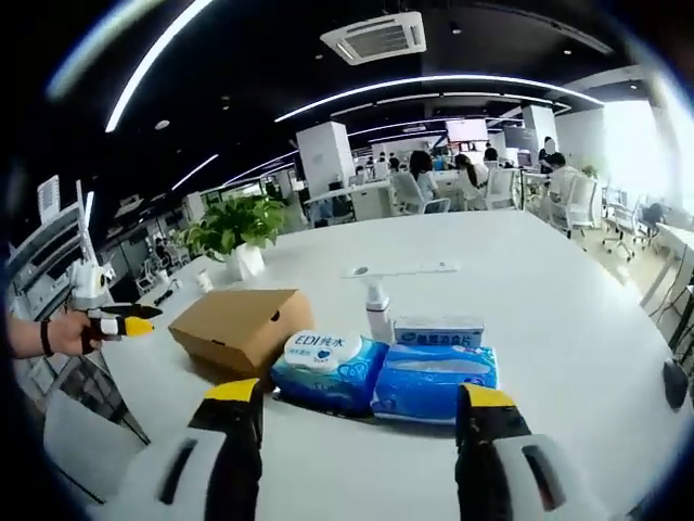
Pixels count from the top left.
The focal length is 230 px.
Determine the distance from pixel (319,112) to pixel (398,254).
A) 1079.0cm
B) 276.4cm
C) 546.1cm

C

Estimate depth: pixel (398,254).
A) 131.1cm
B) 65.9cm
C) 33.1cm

B

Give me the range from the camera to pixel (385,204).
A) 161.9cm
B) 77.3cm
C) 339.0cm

C

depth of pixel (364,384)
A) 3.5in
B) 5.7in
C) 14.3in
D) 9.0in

D

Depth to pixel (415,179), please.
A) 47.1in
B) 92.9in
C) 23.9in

B

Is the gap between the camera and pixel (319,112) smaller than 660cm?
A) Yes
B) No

A

